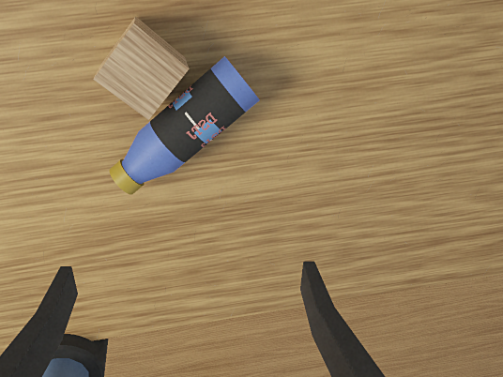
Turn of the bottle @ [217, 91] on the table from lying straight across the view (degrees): 37
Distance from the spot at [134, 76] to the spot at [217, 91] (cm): 6.5
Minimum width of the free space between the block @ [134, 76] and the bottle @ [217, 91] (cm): 0.8
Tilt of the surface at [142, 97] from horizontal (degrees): 0
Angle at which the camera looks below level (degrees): 62
